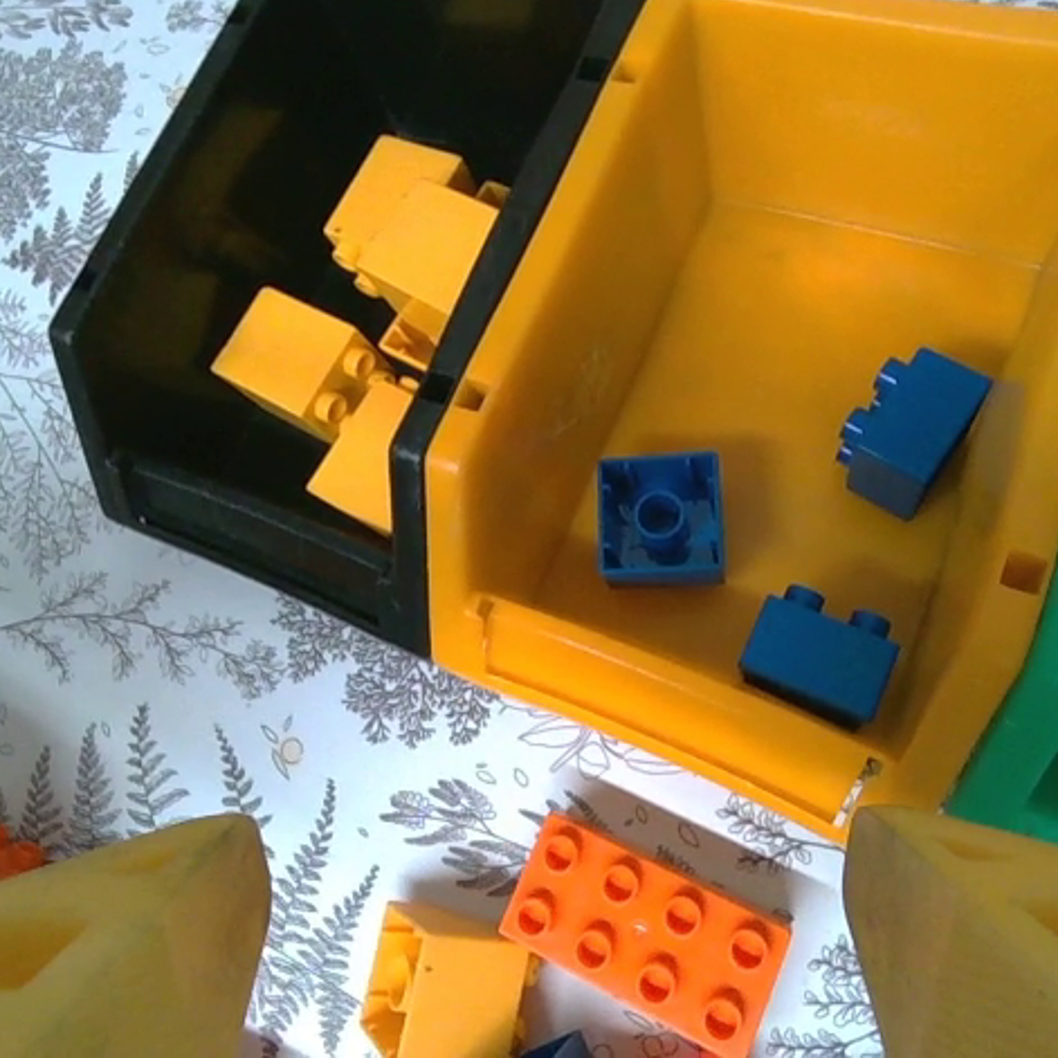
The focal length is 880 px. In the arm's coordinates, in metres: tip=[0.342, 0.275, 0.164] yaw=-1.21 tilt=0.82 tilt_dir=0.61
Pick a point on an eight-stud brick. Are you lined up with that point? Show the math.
Eight-stud brick: at (657, 944)
Spot straight below the gripper: (697, 844)
Offset right in the image ≈ -0.008 m
Offset up in the image ≈ -0.022 m
Image right, in the arm's axes = (cos(yaw), sin(yaw)) = (cos(-1.21), sin(-1.21)) = (0.353, -0.936)
Image up, in the arm's axes = (-sin(yaw), cos(yaw)) = (0.936, 0.353)
Move = offset right × image right + offset up × image up = -0.008 × (0.353, -0.936) + (-0.022) × (0.936, 0.353) = (-0.023, 0.000) m
Goal = tip + move = (0.342, 0.275) + (-0.023, 0.000) = (0.319, 0.275) m
Length of the move = √((-0.023)² + 0.000²) = 0.023 m
Lined up (within 0.02 m)? 0.023 ≥ 0.02, so no
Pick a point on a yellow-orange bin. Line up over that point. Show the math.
Yellow-orange bin: at (562, 385)
Spot straight below the gripper: (697, 844)
Offset right in the image ≈ -0.018 m
Offset up in the image ≈ 0.107 m
Image right, in the arm's axes = (cos(yaw), sin(yaw)) = (cos(-1.21), sin(-1.21)) = (0.353, -0.936)
Image up, in the arm's axes = (-sin(yaw), cos(yaw)) = (0.936, 0.353)
Move = offset right × image right + offset up × image up = -0.018 × (0.353, -0.936) + 0.107 × (0.936, 0.353) = (0.094, 0.055) m
Goal = tip + move = (0.342, 0.275) + (0.094, 0.055) = (0.436, 0.330) m
Length of the move = √(0.094² + 0.055²) = 0.109 m
Lined up already (within 0.02 m)? 0.109 ≥ 0.02, so no
